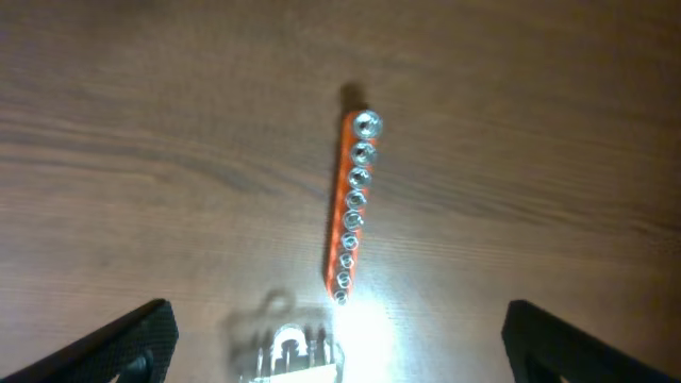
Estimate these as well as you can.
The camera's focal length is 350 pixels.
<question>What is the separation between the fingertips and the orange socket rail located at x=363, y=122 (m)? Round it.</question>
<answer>0.13 meters</answer>
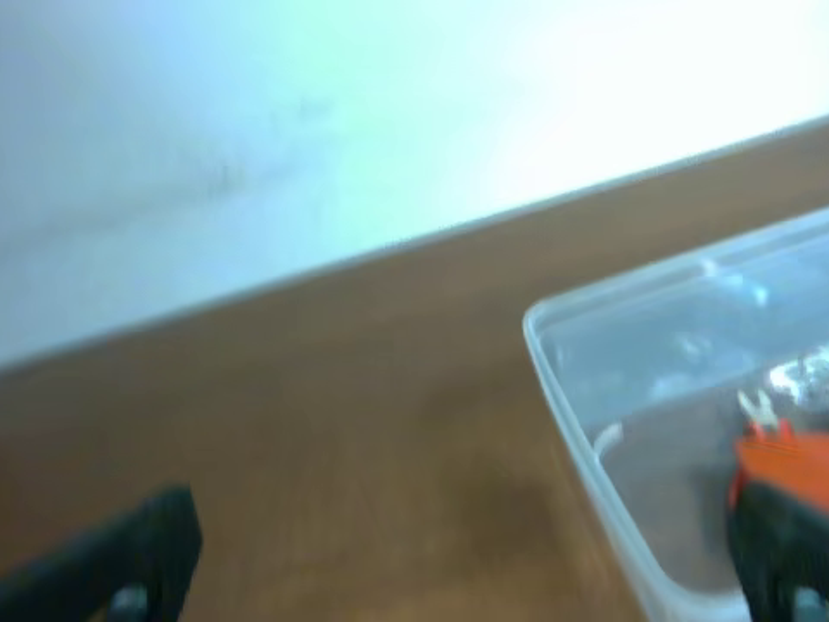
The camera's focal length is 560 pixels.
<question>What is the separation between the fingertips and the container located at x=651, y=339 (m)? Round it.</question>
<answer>0.27 meters</answer>
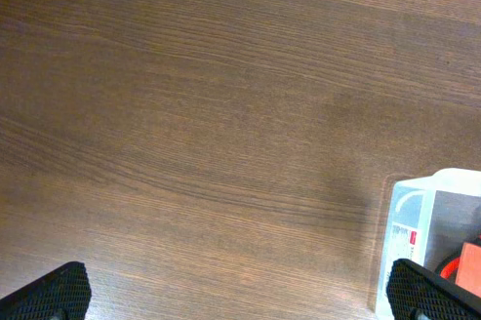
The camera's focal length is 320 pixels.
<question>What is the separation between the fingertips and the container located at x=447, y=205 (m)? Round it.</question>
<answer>0.36 meters</answer>
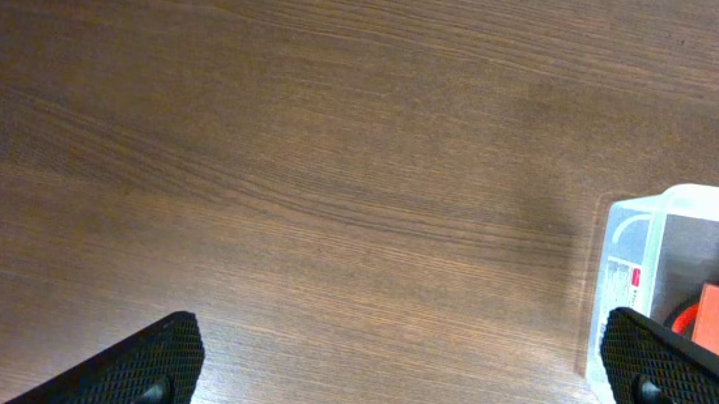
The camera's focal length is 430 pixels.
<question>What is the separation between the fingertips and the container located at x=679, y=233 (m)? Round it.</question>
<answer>0.36 meters</answer>
